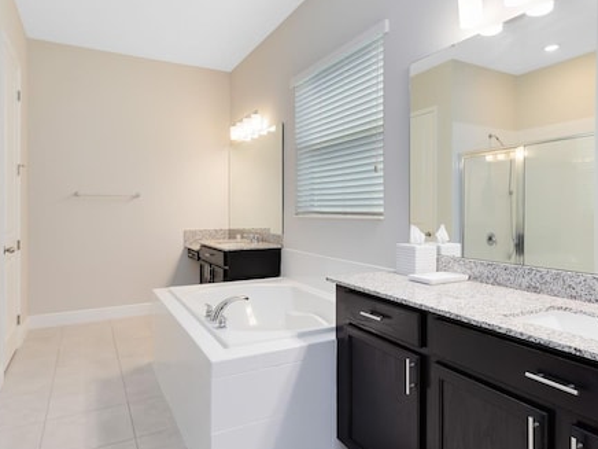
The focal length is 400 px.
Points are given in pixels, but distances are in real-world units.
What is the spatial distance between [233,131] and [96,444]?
322 centimetres

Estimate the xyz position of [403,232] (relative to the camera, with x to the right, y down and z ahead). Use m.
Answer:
(0.58, 0.04, 2.20)

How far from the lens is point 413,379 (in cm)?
141

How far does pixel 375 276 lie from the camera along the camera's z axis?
1910 mm

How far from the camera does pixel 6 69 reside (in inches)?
111

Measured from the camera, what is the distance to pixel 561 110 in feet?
4.88

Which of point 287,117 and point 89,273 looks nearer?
point 287,117

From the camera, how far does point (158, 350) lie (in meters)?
2.61

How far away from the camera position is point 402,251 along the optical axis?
6.49 feet

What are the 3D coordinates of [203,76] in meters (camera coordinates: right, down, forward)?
(-1.07, -1.67, 4.44)

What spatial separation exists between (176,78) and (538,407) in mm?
4319

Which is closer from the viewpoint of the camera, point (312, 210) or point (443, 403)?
point (443, 403)

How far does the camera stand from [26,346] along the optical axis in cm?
332

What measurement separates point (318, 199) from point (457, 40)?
4.76ft

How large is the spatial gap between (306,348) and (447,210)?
93 centimetres

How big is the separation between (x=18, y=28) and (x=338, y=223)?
3.06 m

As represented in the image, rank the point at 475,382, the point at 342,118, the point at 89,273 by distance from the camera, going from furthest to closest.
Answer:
the point at 89,273, the point at 342,118, the point at 475,382

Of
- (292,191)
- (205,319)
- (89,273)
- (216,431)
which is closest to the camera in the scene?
(216,431)

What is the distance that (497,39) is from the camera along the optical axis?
1689 millimetres

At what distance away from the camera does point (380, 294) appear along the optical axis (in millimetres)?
1542

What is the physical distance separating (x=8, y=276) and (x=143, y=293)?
1.44 meters

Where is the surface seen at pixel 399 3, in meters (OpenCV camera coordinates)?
(0.55, -1.21, 2.17)

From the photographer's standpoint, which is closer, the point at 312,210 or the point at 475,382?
the point at 475,382
